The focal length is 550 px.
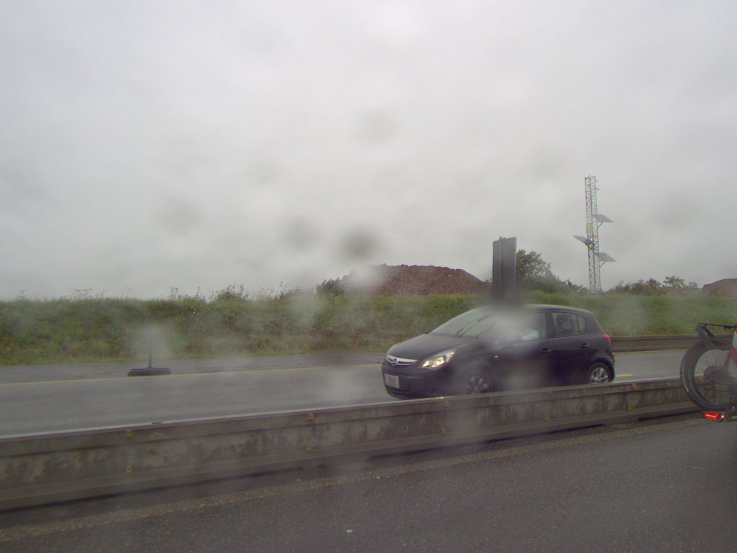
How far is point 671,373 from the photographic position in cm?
500

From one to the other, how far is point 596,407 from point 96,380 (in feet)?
27.0

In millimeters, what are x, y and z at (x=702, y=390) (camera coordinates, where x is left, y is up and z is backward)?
(-3049, -999, -4883)

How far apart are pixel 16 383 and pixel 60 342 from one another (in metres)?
8.77

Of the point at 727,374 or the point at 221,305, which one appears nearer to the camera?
the point at 727,374

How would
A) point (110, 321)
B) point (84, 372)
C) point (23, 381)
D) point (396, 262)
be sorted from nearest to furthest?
1. point (23, 381)
2. point (84, 372)
3. point (110, 321)
4. point (396, 262)

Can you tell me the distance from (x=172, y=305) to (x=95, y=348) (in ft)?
12.7

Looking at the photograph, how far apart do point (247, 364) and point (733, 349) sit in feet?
30.9

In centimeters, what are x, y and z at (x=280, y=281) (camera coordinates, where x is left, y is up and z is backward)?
(410, -23, -2555)

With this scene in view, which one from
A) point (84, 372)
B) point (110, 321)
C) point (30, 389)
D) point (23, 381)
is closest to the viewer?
point (30, 389)

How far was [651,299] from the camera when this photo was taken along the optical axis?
5.14 metres

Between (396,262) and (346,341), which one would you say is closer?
(346,341)

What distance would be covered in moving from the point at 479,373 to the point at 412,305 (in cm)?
1694

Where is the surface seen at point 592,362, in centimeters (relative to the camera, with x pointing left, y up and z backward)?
(-221, -81, -533)

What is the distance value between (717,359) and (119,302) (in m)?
19.2

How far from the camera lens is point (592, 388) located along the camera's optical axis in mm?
6674

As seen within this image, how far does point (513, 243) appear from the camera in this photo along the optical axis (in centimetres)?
1766

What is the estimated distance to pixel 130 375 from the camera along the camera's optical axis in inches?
402

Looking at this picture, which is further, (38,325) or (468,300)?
(468,300)

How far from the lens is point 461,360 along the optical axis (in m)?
8.27

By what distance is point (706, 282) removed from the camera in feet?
16.5

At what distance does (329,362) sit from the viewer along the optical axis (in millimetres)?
12537

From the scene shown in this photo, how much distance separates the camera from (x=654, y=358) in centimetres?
510
